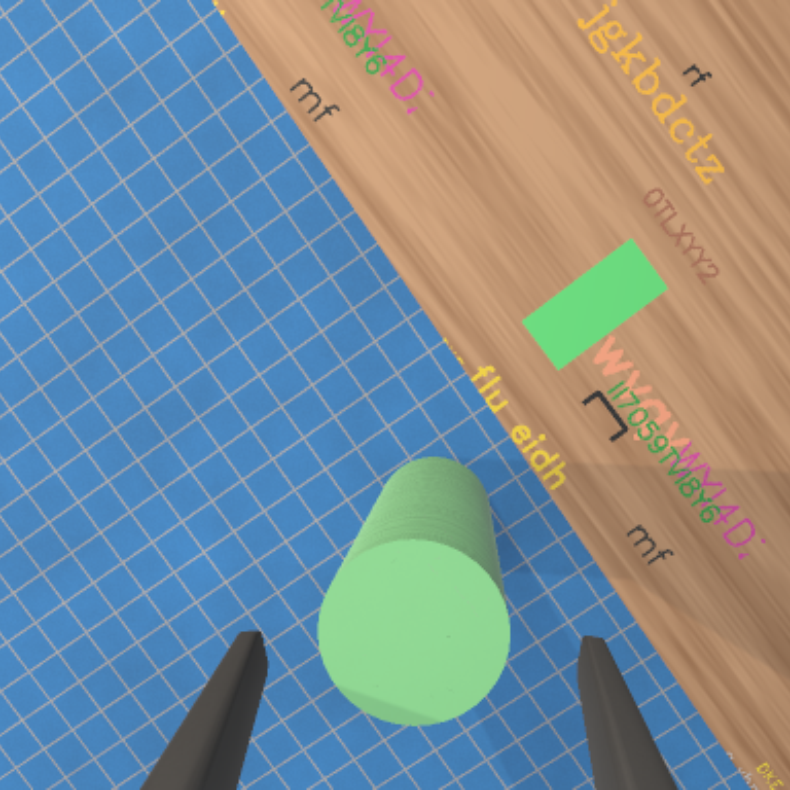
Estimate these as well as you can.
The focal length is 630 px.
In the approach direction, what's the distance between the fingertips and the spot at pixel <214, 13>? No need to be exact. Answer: 0.14 m
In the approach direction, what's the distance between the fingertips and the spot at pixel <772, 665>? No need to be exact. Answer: 0.05 m
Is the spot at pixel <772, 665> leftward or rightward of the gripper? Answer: Right
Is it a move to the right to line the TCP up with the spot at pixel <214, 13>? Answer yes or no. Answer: No
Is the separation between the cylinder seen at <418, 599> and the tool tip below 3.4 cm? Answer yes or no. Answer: Yes
